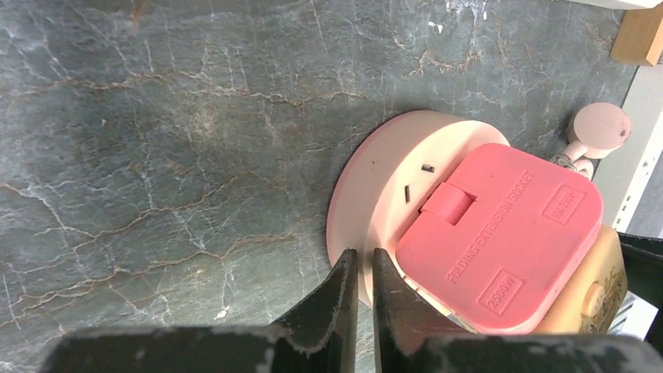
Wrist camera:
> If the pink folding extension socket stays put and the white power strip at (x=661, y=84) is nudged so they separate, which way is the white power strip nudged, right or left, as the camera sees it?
right
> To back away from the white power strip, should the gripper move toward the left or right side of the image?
left
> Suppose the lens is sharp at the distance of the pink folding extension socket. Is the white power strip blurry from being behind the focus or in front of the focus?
behind the focus
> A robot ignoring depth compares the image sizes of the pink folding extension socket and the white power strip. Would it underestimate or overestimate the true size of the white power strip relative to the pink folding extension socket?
underestimate
